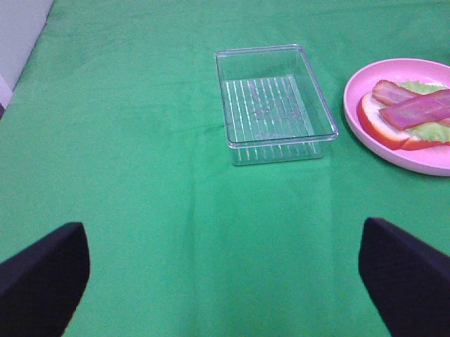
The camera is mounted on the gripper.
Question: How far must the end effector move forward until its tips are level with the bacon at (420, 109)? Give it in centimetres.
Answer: 34.6

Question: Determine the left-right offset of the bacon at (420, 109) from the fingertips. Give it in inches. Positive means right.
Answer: +10.4

